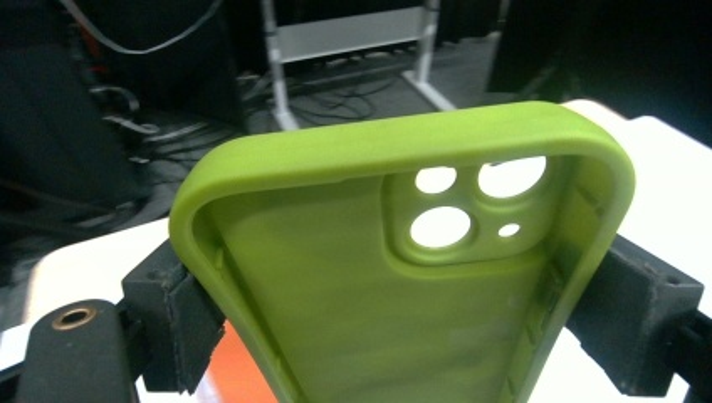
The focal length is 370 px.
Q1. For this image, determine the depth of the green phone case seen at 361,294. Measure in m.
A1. 0.086 m

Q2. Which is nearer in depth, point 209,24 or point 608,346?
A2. point 608,346

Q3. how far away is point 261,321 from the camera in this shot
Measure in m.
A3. 0.087 m

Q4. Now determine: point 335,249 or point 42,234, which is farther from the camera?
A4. point 42,234

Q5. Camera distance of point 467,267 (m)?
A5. 0.085 m

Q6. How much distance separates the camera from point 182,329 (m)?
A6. 0.072 m

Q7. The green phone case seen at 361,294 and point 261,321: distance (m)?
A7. 0.025 m

